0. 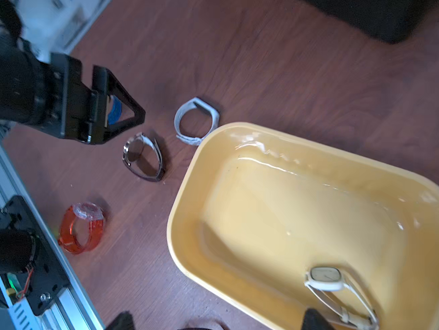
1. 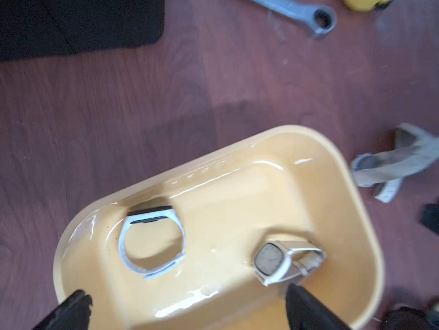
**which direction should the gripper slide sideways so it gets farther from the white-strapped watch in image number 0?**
Left

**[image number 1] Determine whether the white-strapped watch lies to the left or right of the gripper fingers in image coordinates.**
Left

